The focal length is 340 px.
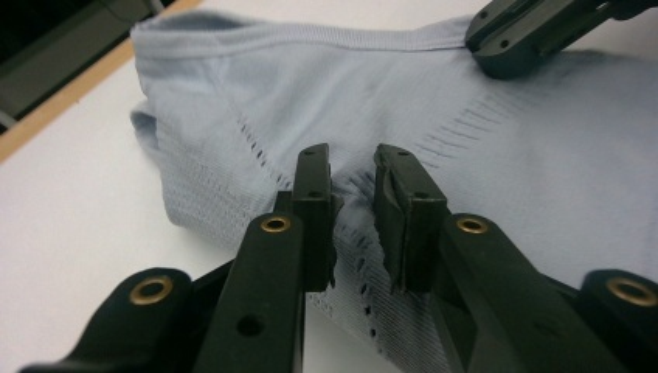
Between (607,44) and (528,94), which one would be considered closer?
(528,94)

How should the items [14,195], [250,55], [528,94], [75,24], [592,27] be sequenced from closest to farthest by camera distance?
1. [592,27]
2. [528,94]
3. [250,55]
4. [14,195]
5. [75,24]

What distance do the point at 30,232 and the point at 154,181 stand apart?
84mm

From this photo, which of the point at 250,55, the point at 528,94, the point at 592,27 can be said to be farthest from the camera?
the point at 250,55

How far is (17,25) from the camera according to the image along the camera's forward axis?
1239 millimetres

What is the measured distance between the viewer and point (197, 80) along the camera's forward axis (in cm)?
17.5

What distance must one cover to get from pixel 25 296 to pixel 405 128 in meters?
0.21

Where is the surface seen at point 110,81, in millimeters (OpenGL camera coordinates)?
(-195, 94, -299)

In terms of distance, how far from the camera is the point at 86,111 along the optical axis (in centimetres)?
27.9

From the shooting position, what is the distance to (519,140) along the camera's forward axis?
0.421ft

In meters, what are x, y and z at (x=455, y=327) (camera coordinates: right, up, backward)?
(0.026, -0.028, -0.068)

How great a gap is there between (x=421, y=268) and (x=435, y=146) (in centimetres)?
6.3

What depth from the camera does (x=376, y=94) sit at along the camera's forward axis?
15.2cm

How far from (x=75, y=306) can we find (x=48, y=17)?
1.66m

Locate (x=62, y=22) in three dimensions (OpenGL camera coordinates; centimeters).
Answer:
(-106.6, 65.7, -133.9)

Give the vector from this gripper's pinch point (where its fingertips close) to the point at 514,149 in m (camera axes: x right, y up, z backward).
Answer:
(0.060, 0.016, -0.014)

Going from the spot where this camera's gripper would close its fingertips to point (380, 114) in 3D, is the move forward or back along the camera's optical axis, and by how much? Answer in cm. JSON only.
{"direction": "forward", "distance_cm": 3.2}

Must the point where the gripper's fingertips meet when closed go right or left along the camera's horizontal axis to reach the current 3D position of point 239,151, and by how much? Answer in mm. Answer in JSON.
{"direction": "left", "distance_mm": 44}

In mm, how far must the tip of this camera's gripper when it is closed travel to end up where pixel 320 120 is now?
47

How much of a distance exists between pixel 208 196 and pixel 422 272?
0.275 ft

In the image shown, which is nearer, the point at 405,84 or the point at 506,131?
the point at 506,131

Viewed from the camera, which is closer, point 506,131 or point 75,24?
point 506,131

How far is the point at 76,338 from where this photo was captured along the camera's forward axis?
0.511 feet

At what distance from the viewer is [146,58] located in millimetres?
184

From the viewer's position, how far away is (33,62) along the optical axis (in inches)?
50.47

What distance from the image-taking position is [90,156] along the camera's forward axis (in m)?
0.24

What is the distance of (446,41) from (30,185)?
28.7 centimetres
